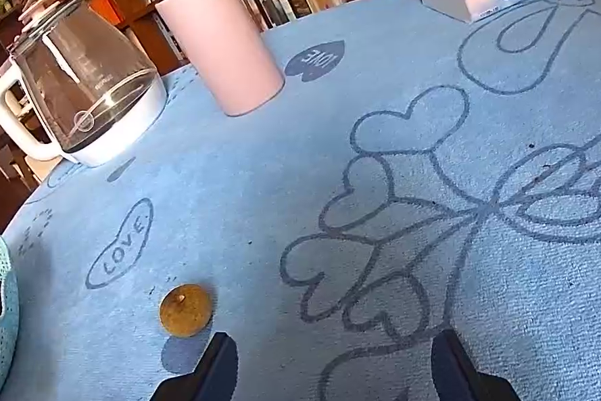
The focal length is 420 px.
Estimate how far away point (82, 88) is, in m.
0.370
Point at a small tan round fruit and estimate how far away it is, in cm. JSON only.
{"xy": [186, 310], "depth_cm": 18.7}
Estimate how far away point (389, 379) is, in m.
0.146
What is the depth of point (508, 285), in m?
0.151
